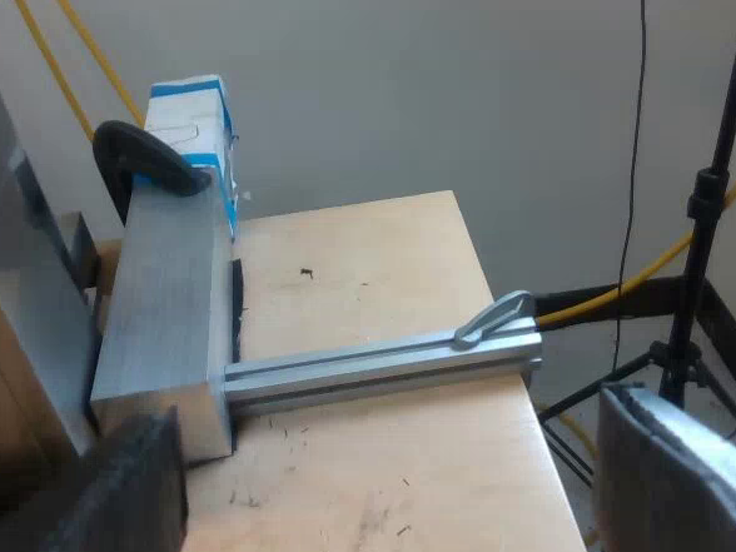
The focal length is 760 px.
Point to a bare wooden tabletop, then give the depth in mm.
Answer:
(372,272), 715 mm

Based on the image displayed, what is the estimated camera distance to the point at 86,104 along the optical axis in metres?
1.195

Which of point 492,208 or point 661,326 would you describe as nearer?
point 492,208

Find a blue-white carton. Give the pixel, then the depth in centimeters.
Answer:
(190, 127), 80.8 centimeters

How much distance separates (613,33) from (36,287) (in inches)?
41.80

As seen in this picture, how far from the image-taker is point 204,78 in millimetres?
904

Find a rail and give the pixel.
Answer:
(384, 359)

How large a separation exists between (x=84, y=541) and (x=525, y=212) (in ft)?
4.645

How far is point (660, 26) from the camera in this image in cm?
124.8

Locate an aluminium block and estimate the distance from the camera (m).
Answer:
(164,308), 0.575 m

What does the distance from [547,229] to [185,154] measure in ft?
2.947

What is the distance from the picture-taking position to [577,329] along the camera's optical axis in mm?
1759

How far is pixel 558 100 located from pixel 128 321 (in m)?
0.957

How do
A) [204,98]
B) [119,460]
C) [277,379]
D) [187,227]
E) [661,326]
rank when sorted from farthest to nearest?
[661,326] > [204,98] > [187,227] > [277,379] > [119,460]

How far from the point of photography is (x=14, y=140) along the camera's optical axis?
482 millimetres

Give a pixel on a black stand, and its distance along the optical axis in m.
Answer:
(699, 258), 0.937 m

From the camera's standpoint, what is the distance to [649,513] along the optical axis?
9.1cm

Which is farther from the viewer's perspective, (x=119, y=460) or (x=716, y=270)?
(x=716, y=270)

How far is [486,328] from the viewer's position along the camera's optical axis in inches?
23.22

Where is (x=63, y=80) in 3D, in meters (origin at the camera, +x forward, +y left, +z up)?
(1.153, 0.454, 0.291)

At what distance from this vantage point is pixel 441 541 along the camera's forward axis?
1.597 feet

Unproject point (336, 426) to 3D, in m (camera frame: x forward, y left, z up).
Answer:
(0.570, 0.024, -0.112)
